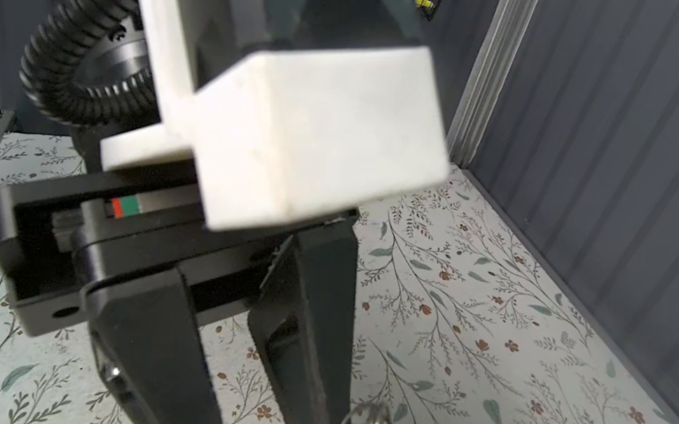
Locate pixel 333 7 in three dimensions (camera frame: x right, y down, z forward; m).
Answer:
(-0.001, -0.025, 0.061)

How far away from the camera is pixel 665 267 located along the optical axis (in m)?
0.56

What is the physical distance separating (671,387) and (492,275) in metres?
0.24

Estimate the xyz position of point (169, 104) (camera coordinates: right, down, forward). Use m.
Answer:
(-0.028, -0.017, 0.080)

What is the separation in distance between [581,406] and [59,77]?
56.0 centimetres

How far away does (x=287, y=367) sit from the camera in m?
0.17

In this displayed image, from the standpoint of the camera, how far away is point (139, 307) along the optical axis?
0.12 meters

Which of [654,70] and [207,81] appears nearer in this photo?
[207,81]

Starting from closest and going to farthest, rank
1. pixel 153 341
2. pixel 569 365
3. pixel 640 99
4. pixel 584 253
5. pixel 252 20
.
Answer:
pixel 252 20, pixel 153 341, pixel 569 365, pixel 640 99, pixel 584 253

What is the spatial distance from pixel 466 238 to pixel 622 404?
0.28m

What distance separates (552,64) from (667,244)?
32.0 centimetres

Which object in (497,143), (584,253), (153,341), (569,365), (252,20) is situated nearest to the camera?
(252,20)

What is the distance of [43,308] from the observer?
0.14 meters

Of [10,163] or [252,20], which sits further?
[10,163]

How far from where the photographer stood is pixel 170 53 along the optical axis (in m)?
0.08

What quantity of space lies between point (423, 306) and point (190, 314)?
47.5 centimetres

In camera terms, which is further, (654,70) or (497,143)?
(497,143)

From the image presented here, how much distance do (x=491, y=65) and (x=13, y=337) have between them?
755 millimetres

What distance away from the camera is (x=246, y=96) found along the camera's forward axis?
5.9cm

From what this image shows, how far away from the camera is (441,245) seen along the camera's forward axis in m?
0.68

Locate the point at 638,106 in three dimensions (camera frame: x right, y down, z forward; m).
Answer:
(0.398, -0.132, 0.593)

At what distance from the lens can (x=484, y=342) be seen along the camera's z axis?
0.55m

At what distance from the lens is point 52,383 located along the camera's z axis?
40.3cm
